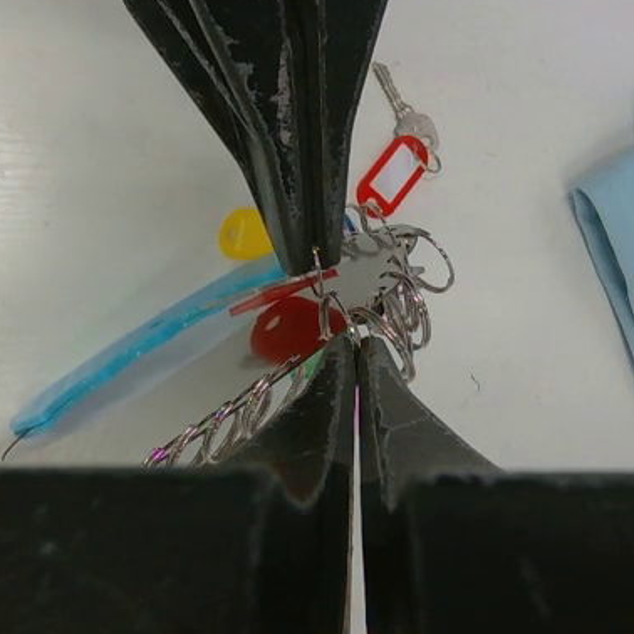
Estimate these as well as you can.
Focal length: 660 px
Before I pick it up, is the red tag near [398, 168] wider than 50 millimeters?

no

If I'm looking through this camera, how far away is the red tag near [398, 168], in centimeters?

32 centimeters

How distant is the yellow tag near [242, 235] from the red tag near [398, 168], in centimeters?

9 centimeters

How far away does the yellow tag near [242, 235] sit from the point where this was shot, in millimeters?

283 millimeters

